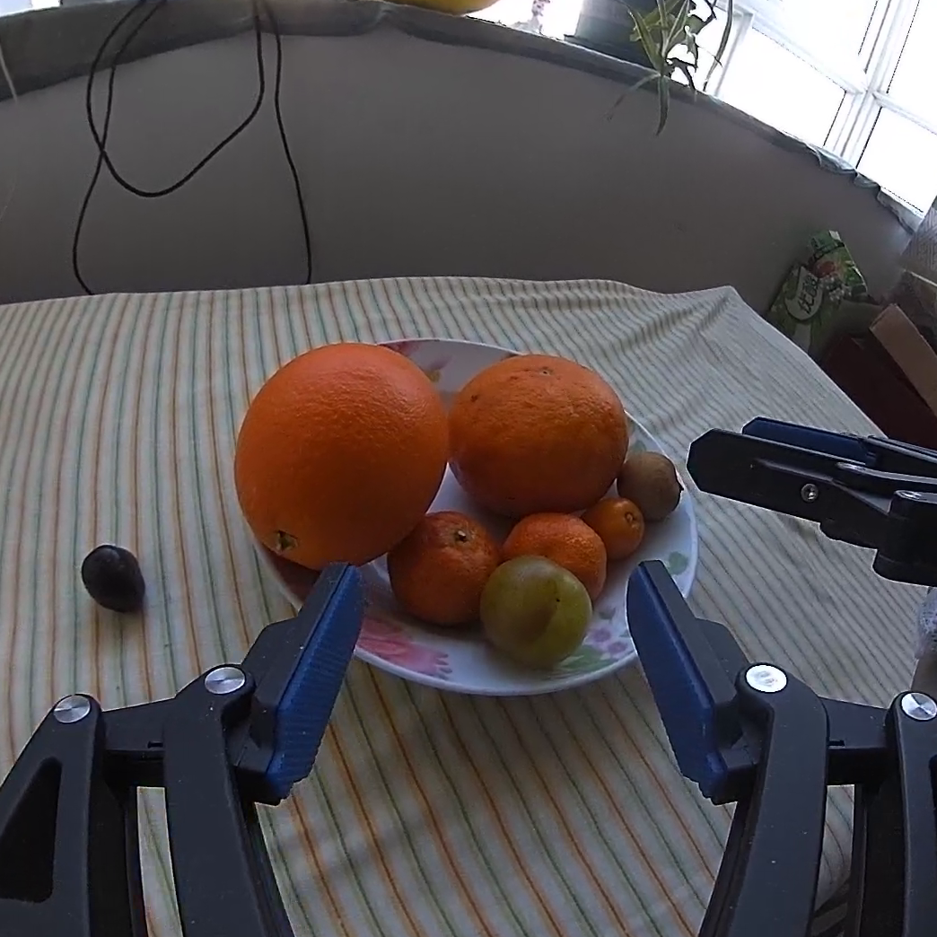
1. Which is narrower in reality: the dark plum at x=114, y=576 or the green plum at x=534, y=611?
a) the green plum b) the dark plum
b
2. To get the dark plum at x=114, y=576 over to the potted plant at x=642, y=3, would it have to go right or left in the image?
a) left b) right
b
3. From the viewpoint of the camera, is the dark plum at x=114, y=576 to the right or left of the brown kiwi-like fruit at x=649, y=486?
a) right b) left
b
4. To bring the green plum at x=534, y=611 to the dark plum at x=114, y=576, is the motion to the right or to the left in the image?
a) right b) left
b
5. Using the potted plant at x=642, y=3 as the origin, is the brown kiwi-like fruit at x=649, y=486 up or down along the image's vertical axis?
a) up b) down
b
6. Is the green plum at x=534, y=611 a place that the potted plant at x=642, y=3 reaches by moving closer to the camera or farther from the camera?
a) closer b) farther
a
7. On the screen, which way vertically is the dark plum at x=114, y=576 from the potted plant at x=642, y=3? Up or down?
a) down b) up
a
